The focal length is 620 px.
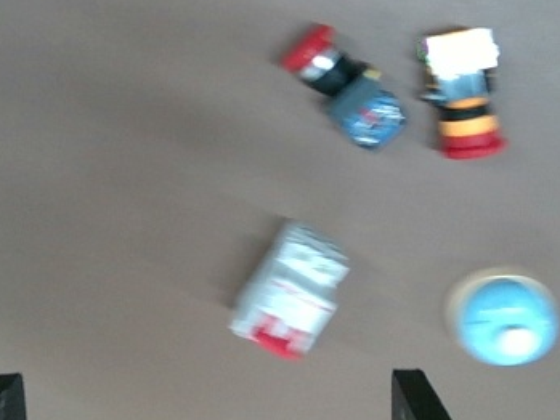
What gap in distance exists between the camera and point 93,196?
1.412ft

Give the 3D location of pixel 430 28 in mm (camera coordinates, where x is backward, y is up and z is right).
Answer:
(-382, 113, 94)

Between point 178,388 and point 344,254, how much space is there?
6.55 inches

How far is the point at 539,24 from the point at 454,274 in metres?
0.173

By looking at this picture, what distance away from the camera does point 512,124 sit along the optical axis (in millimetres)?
400

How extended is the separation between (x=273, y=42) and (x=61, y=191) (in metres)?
0.181

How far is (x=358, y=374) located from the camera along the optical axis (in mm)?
468

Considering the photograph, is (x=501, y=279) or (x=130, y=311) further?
(x=130, y=311)

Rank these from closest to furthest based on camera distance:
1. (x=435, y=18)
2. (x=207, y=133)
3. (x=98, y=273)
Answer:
(x=435, y=18), (x=207, y=133), (x=98, y=273)

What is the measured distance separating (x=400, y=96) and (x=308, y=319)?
152 millimetres

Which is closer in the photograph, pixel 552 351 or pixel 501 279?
pixel 501 279

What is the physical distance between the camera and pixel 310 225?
429 millimetres

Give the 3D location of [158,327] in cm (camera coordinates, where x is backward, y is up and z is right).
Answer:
(-46.3, -8.6, -9.0)

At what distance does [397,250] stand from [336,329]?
0.242 feet

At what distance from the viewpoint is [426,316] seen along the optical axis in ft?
1.475

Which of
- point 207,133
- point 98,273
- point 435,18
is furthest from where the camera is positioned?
point 98,273

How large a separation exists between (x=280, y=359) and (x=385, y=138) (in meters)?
0.187

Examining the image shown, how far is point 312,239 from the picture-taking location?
412 millimetres

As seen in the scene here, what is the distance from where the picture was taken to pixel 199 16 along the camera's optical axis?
38.6 cm

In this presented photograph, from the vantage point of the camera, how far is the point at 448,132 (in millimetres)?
383

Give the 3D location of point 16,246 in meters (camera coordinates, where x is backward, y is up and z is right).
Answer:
(-0.447, -0.026, -0.192)

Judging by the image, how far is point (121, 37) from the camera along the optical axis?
39.2 centimetres

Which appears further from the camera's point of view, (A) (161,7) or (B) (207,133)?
(B) (207,133)
